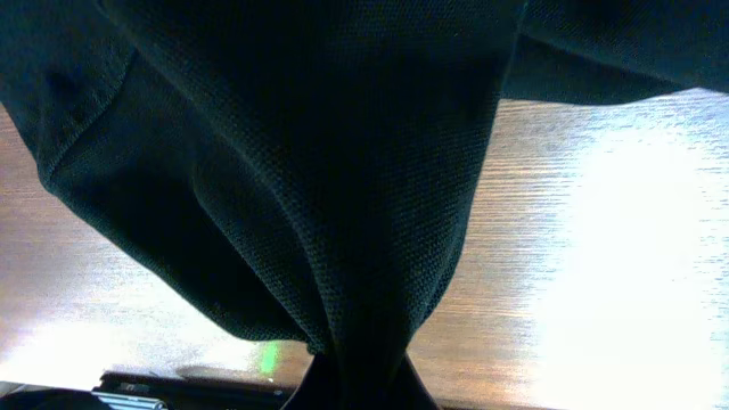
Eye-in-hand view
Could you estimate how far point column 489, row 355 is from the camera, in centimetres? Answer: 25.3 centimetres
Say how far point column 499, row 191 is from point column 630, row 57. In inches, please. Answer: 2.8 inches
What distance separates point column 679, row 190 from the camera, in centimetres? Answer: 14.8 centimetres
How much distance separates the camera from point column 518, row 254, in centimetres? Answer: 18.6 centimetres
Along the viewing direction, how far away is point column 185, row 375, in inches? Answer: 15.1 inches
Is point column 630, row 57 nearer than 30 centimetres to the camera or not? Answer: yes
